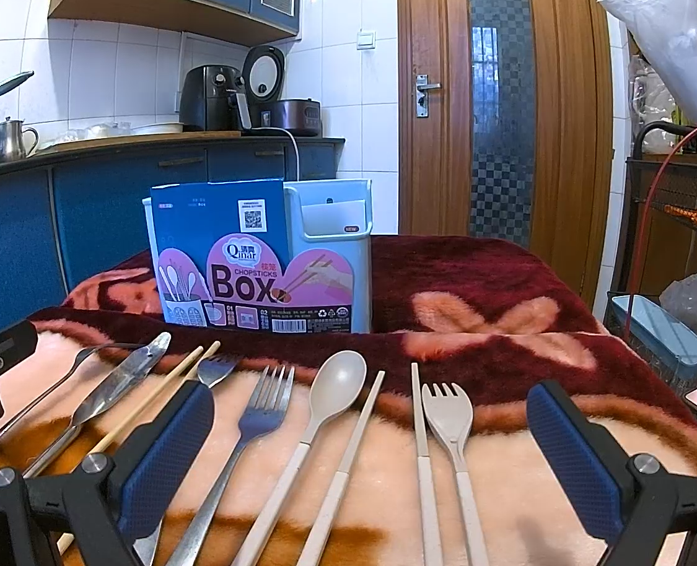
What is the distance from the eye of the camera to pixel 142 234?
2.661 ft

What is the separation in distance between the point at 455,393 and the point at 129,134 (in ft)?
3.982

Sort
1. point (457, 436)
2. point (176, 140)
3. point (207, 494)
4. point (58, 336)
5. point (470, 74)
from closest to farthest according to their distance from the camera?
point (207, 494)
point (457, 436)
point (58, 336)
point (176, 140)
point (470, 74)

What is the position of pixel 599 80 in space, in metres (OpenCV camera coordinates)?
(0.938, -0.764, 1.050)

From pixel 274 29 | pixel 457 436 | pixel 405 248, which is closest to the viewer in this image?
pixel 457 436

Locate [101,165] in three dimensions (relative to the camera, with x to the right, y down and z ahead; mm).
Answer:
(-540, -249, 669)

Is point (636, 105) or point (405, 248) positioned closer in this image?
point (405, 248)

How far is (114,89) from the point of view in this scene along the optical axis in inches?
41.66

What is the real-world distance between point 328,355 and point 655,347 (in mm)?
388

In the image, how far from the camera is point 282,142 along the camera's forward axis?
1255 millimetres

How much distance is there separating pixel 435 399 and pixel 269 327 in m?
0.146

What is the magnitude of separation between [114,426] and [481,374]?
0.223 m

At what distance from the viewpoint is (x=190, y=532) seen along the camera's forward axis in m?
0.118

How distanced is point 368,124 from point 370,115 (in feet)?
0.140

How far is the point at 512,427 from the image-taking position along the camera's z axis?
6.82 inches

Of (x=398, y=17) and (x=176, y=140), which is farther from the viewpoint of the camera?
(x=398, y=17)

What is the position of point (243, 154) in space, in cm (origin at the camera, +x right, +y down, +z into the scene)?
(-32.6, -39.1, 108.9)

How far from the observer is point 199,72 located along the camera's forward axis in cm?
112.7

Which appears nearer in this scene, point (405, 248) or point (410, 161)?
point (405, 248)

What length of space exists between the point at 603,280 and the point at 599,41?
962 millimetres

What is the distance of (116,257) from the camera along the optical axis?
0.753 m

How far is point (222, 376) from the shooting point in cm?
21.6

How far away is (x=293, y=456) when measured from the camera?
0.156m
